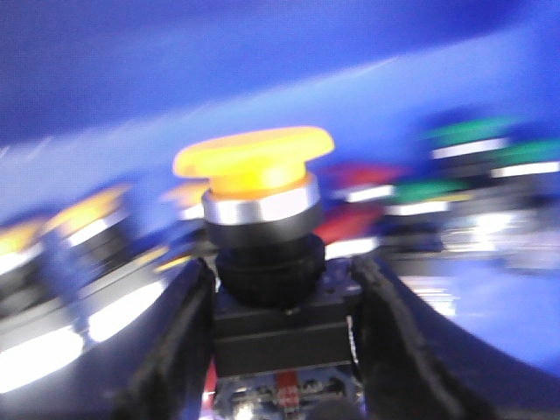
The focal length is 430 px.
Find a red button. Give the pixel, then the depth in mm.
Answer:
(363, 179), 248 mm

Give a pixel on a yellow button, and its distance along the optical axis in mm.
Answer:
[255, 163], 101 mm

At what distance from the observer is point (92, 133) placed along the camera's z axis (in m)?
0.239

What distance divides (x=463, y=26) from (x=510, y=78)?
0.137 feet

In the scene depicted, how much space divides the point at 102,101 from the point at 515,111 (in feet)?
0.765

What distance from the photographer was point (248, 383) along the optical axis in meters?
0.111

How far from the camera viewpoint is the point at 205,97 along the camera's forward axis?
0.791 feet

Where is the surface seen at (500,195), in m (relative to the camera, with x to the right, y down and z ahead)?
(0.122, 0.002, 0.241)

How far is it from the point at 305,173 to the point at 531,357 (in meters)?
0.243

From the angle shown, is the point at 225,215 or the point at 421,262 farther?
the point at 421,262

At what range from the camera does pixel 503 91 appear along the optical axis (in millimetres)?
256

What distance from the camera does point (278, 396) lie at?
0.363 feet

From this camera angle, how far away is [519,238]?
0.239m

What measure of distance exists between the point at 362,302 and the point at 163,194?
6.19 inches

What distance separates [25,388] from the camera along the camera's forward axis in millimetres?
65

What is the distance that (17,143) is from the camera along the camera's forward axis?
0.763 ft

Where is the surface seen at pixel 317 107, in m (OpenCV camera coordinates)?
(0.021, -0.049, 0.247)

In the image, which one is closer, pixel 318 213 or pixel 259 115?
pixel 318 213
